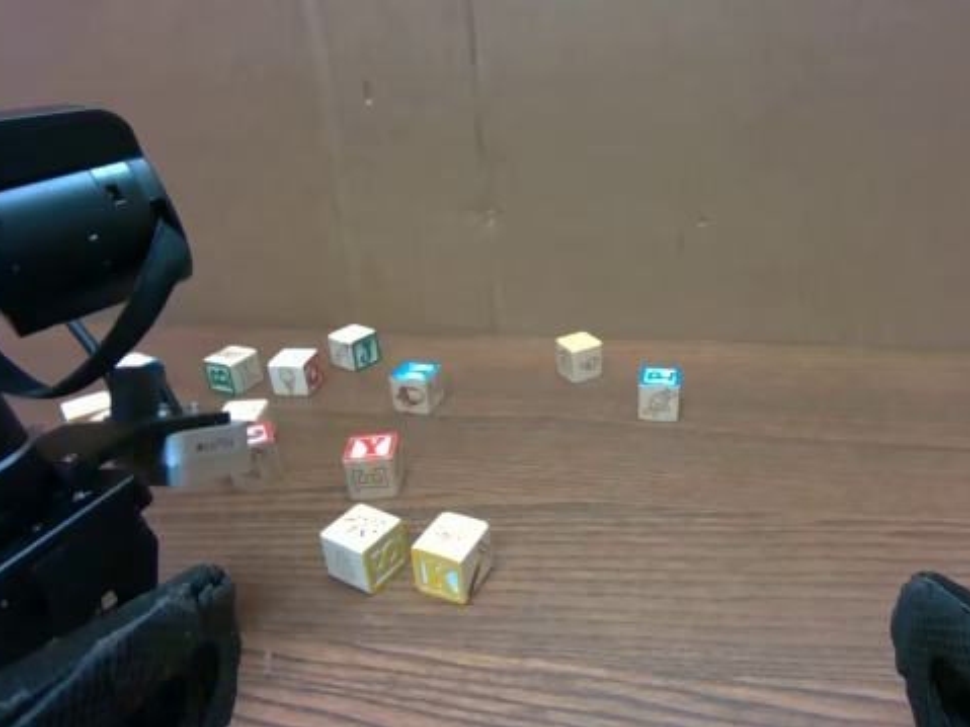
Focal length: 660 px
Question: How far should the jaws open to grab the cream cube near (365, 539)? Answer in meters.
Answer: 0.043 meters

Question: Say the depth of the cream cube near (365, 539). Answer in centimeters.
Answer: 33.5 centimeters

